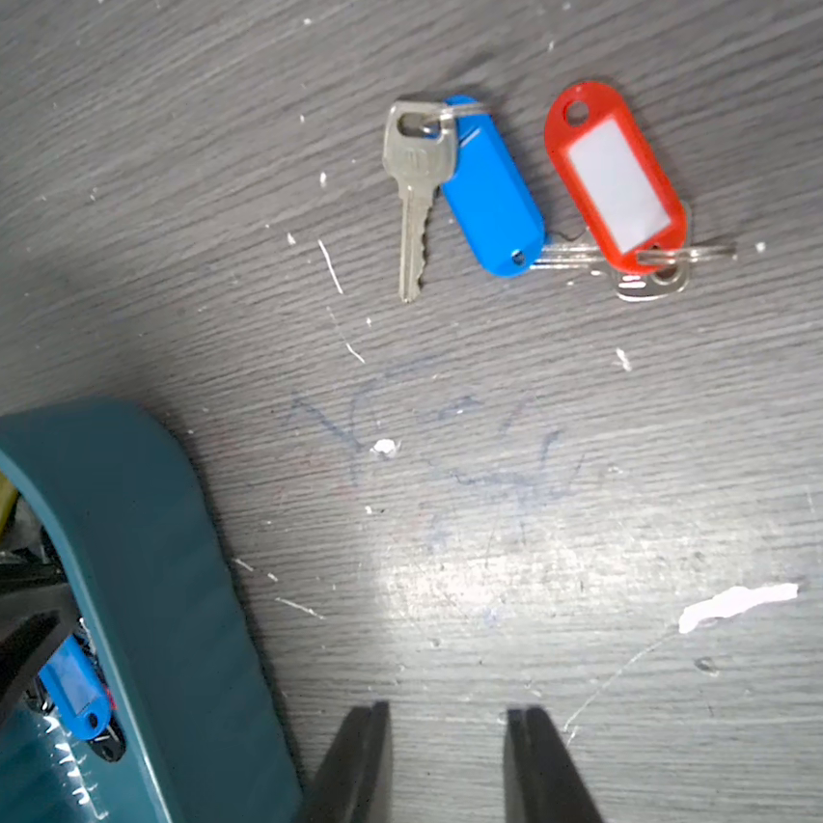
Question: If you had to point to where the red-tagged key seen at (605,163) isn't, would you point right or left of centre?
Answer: left

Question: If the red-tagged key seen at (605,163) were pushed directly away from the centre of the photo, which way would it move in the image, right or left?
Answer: right

